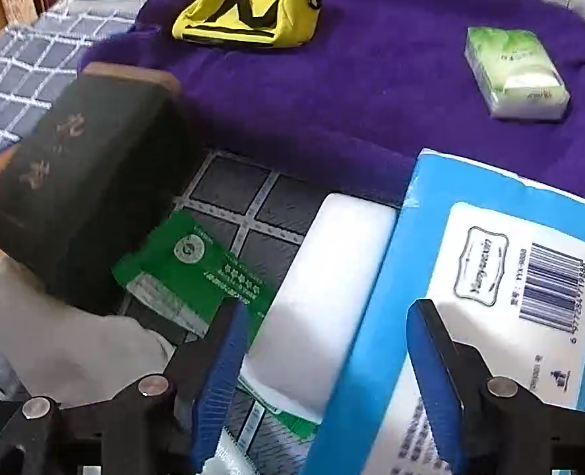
farthest of pixel (418,33) and pixel (385,180): pixel (418,33)
pixel (400,439) depth (inches): 4.3
distance camera to pixel (322,147) (inches): 7.6
depth at pixel (317,386) (inches): 4.9
pixel (485,6) camera distance (inches): 10.1
Distance (pixel (385,180), pixel (317,386)) (inches): 4.2
depth at pixel (8,376) (inches): 7.2
